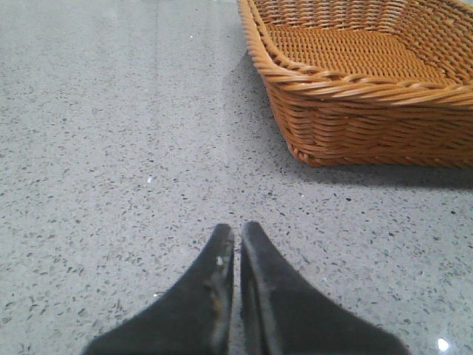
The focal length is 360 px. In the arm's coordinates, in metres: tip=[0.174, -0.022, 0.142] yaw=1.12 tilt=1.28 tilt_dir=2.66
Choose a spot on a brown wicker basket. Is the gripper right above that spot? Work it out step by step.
Brown wicker basket: pixel (369, 111)
Where the gripper would land: (222, 327)
Error right in the picture ≈ 0.065 m
Error up in the picture ≈ 0.088 m
Picture right, in the arm's axes = (cos(yaw), sin(yaw)) = (cos(1.12), sin(1.12)) = (0.436, 0.900)
Picture up, in the arm's axes = (-sin(yaw), cos(yaw)) = (-0.900, 0.436)
Move = error right × picture right + error up × picture up = 0.065 × (0.436, 0.900) + 0.088 × (-0.900, 0.436) = (-0.051, 0.097) m
Goal = tip + move = (0.174, -0.022) + (-0.051, 0.097) = (0.123, 0.075) m
Length of the move = √((-0.051)² + 0.097²) = 0.110 m
Lined up (within 0.02 m)? 0.110 ≥ 0.02, so no
